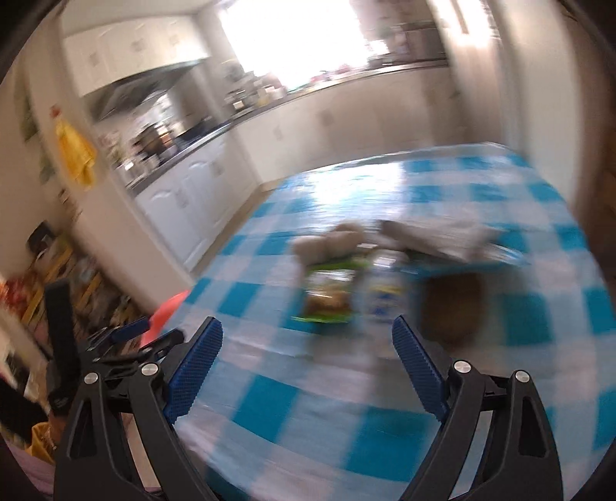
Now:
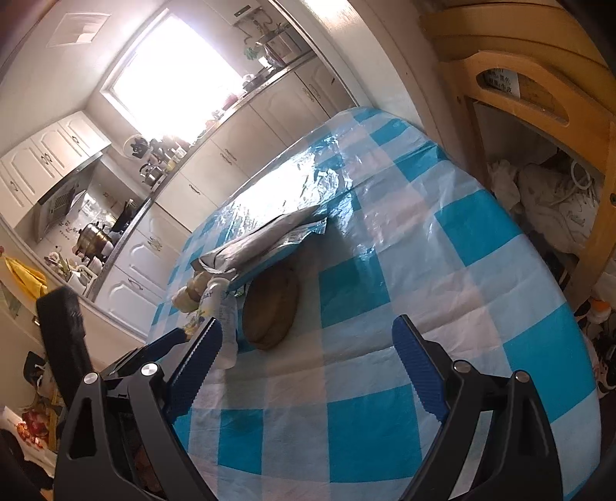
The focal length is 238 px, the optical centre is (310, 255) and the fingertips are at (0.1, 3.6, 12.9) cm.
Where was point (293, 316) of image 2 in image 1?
[478, 326]
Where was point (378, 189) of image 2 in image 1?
[540, 243]
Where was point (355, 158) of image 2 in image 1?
[515, 201]
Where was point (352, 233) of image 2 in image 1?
[524, 272]
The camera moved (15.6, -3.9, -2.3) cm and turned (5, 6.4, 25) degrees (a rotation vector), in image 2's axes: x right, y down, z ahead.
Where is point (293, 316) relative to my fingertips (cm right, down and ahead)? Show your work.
In image 1: (478, 326)
Lens distortion: too large to triangulate
Depth by eye ≈ 19.7 cm
Right of the camera ≈ -1.4 cm
Down from the camera ≈ 5.2 cm
From the fingertips = (right, down, depth) − fingertips = (-1.4, 5.2, 19.7) − (0.1, 3.6, 12.9) = (-1.5, 1.6, 6.8) cm
If I closed now, would that point be between the fingertips? no
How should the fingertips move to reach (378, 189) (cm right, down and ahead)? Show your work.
In image 1: (540, 243)
Lens distortion: too large to triangulate
Depth by eye ≈ 23.8 cm
Right of the camera ≈ 7.2 cm
Down from the camera ≈ -7.1 cm
From the fingertips = (right, down, depth) − fingertips = (7.2, -7.1, 23.8) − (0.1, 3.6, 12.9) = (7.1, -10.7, 10.9) cm
If I closed now, would that point be between the fingertips? no
